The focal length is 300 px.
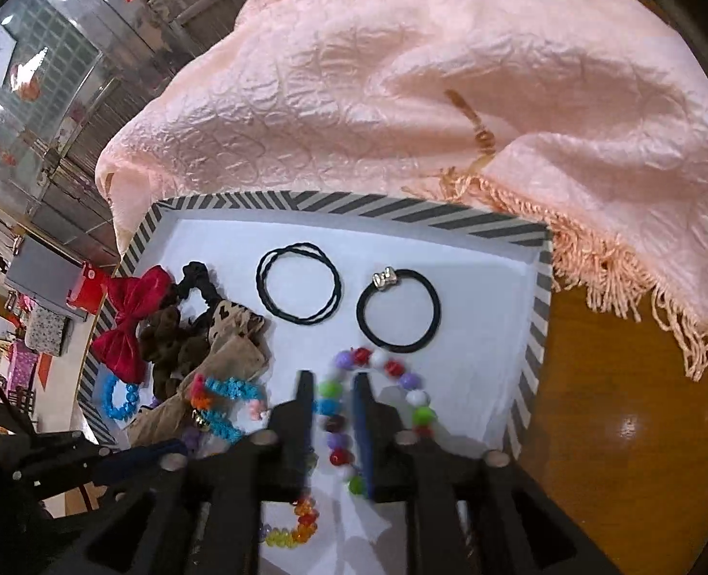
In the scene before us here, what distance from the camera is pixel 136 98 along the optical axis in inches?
17.83

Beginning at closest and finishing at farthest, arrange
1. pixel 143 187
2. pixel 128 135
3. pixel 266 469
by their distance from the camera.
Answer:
pixel 266 469, pixel 128 135, pixel 143 187

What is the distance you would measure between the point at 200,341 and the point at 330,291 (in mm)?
94

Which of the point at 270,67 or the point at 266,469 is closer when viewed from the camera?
the point at 266,469

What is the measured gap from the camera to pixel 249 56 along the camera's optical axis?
0.16 meters

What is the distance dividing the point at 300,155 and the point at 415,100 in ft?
0.32

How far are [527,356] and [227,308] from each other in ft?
0.59

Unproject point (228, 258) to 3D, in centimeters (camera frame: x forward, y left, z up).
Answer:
(21.6, 9.8, 2.4)

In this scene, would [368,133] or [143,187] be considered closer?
[368,133]

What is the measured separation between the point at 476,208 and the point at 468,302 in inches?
1.88

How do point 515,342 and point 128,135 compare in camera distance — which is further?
point 128,135

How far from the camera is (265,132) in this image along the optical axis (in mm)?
180

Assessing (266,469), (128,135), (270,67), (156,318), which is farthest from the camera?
(128,135)

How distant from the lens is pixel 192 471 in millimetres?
56

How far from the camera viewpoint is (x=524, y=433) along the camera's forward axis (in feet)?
0.28

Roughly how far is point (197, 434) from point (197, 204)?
188 millimetres

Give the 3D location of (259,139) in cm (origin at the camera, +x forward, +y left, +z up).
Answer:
(19.1, 6.8, 11.1)

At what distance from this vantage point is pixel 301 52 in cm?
14.0

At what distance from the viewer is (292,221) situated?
0.20 meters

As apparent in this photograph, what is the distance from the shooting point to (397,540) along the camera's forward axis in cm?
10.4

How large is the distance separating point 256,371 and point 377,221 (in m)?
0.11

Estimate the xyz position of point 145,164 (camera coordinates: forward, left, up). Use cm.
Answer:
(25.4, 23.2, 14.6)

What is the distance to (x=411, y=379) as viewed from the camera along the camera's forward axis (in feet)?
0.44
